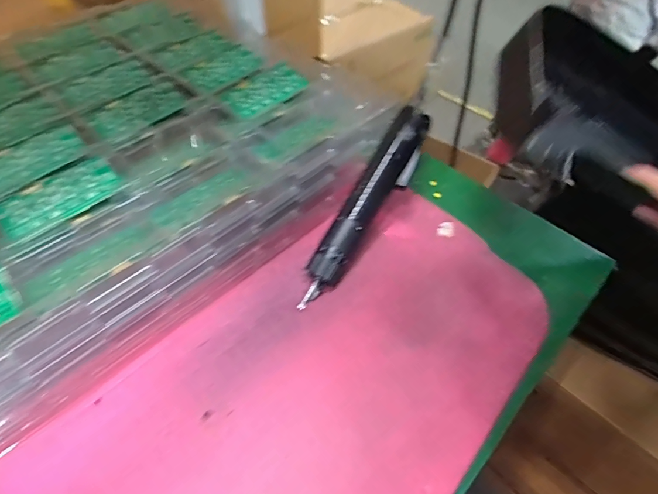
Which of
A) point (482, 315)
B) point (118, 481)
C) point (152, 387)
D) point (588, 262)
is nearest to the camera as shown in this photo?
point (118, 481)

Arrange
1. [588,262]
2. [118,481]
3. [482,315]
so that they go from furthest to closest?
[588,262] > [482,315] > [118,481]

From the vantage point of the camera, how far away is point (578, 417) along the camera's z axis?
603 mm

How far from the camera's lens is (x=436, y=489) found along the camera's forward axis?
0.296 metres

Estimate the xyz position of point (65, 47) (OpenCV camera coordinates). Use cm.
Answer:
(-33.4, -25.3, 52.4)

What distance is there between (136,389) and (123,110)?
0.285 metres

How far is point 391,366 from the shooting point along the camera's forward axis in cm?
35.2

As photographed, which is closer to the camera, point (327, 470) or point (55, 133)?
point (327, 470)

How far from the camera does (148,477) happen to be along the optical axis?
29.6 centimetres

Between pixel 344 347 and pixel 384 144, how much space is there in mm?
197

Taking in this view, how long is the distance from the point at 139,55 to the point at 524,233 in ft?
1.664

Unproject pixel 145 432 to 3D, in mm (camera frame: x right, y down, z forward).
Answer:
(-140, 141, 314)

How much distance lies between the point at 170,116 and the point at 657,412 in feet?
2.492

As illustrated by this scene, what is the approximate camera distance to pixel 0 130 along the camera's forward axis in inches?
16.04

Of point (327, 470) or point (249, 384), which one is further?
point (249, 384)

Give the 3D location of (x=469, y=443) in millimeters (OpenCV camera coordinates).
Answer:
(108, 151, 316)

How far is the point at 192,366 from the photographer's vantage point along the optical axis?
344mm

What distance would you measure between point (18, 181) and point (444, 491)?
434 millimetres

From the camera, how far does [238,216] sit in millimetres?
354

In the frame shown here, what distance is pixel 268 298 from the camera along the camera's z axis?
0.392 m

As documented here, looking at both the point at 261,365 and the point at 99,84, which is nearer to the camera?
the point at 261,365

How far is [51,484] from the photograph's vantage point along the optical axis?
0.290m

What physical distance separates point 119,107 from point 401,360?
383 mm
